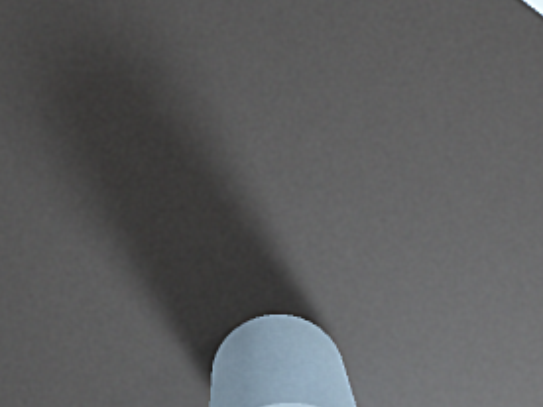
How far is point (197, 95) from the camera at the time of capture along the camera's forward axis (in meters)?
0.156

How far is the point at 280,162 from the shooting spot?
0.159 meters

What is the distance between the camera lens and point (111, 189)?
15.9cm

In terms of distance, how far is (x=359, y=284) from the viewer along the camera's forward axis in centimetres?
16.5

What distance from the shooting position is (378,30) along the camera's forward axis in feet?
0.509
